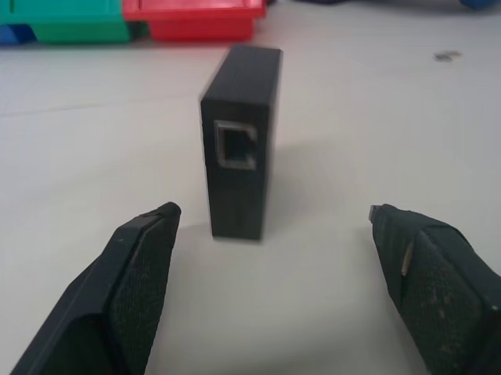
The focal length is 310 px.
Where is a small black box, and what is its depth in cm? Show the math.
Position in the image: (240, 172)
Opposite edges: (202, 138), (271, 145)
Size in the image = √((271 - 202)² + (145 - 138)²) = 69 px
Physical size ≈ 2.0 cm
Distance = focal length · physical size / size in the image = 310 · 2.0 / 69 = 9.0 cm
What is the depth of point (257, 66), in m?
0.102
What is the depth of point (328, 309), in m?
0.095
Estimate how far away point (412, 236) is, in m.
0.074
